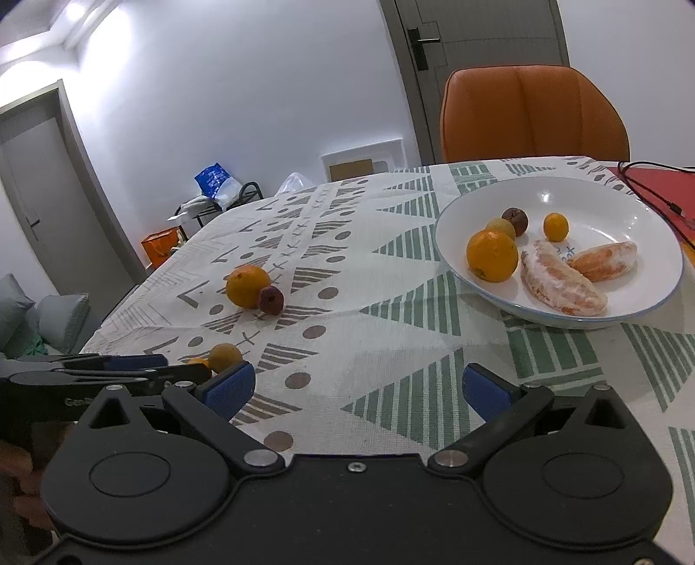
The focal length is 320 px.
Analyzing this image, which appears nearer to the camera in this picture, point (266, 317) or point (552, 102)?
point (266, 317)

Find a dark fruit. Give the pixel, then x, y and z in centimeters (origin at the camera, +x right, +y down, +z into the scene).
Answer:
[515,221], at (13.6, -5.7, 25.1)

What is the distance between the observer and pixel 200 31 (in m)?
1.294

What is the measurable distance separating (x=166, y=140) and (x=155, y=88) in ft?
1.314

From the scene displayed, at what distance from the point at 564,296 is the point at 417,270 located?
0.126 meters

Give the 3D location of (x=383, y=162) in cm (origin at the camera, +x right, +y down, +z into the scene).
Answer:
(14.0, -66.0, 162.8)

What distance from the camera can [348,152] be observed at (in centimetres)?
162.8

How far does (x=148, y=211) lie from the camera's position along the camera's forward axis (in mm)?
2190

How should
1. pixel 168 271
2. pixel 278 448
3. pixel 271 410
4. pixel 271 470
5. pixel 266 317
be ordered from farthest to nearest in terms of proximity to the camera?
1. pixel 168 271
2. pixel 266 317
3. pixel 271 410
4. pixel 278 448
5. pixel 271 470

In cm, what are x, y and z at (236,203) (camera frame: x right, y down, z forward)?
(-72.6, -50.7, 182.3)

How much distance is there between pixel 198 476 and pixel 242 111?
199.2 centimetres

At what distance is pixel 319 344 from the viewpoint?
0.231m

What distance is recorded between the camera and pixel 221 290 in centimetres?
32.5

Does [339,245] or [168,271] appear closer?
[339,245]

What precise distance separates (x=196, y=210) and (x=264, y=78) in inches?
36.84

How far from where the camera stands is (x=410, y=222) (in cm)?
33.1

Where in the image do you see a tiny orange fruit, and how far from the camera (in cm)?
[554,227], 23.3 cm

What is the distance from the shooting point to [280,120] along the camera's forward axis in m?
1.608

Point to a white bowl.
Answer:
[652,225]

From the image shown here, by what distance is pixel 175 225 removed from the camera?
6.439 ft
